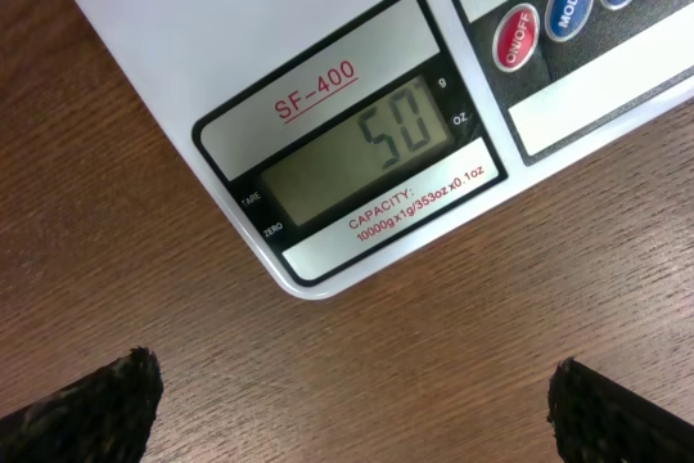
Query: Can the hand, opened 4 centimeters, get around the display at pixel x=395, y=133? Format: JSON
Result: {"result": true}
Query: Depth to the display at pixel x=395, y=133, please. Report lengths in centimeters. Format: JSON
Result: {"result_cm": 11.1}
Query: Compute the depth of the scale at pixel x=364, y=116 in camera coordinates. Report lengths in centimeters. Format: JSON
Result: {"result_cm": 10.9}
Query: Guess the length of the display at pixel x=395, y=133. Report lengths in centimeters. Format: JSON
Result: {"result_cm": 4.9}
